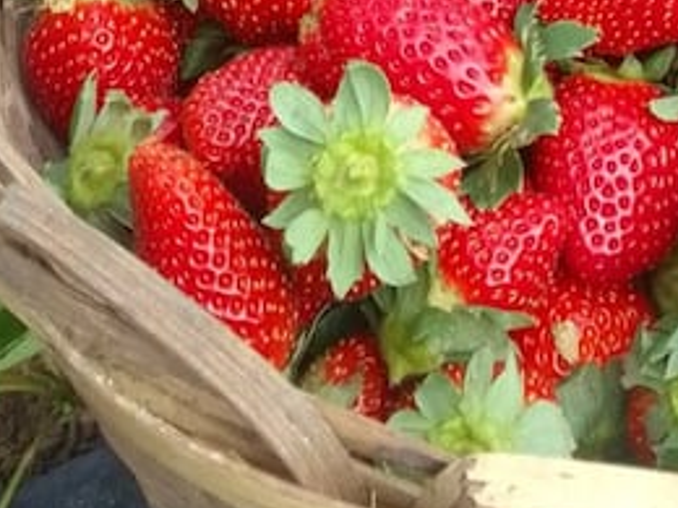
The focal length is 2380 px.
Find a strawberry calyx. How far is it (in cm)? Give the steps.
Location: (358, 178)
Edges: (293, 82), (410, 280)
Size in pixels = sqrt((410 - 293)^2 + (280 - 82)^2) = 230 px
True size: about 3.7 cm
Distance from the camera = focal length * true size / size in pixels = 2380 * 3.7 / 230 = 38.3 cm
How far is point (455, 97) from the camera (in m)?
0.398
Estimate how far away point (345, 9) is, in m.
0.402
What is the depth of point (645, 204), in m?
0.411
